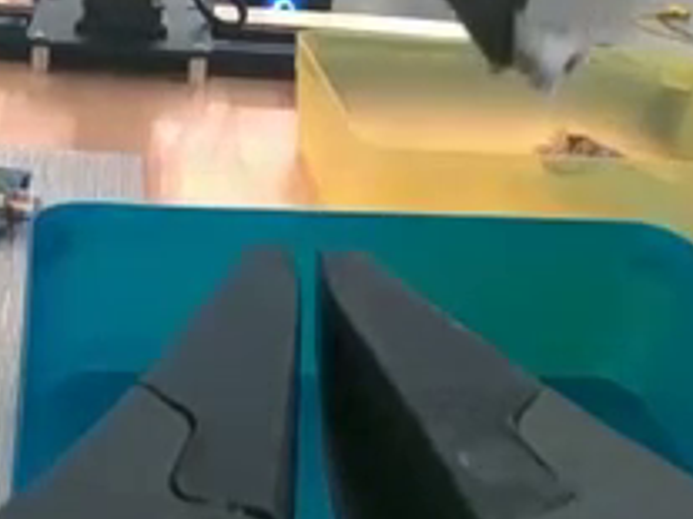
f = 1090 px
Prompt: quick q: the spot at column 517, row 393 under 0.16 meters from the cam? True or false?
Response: True.

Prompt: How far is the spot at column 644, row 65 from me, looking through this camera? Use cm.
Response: 69.5 centimeters.

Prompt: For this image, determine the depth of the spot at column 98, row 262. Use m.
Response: Maybe 0.394 meters.

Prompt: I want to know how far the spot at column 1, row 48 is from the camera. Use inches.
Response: About 28.1 inches.

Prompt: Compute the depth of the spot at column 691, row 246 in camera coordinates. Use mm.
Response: Its depth is about 433 millimeters.

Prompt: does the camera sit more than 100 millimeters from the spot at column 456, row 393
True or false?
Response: False.

